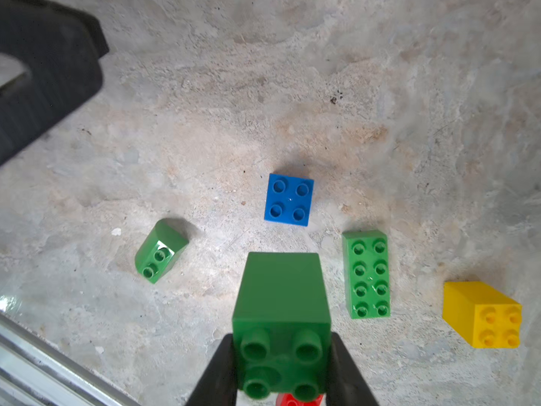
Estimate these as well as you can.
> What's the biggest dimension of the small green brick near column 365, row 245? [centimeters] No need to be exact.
I'd put the small green brick near column 365, row 245 at 7 centimeters.
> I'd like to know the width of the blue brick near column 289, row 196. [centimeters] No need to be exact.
Just about 3 centimeters.
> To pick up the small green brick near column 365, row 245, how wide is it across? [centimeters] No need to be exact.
It's about 3 centimeters across.
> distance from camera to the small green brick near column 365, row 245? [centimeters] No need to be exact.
Roughly 20 centimeters.
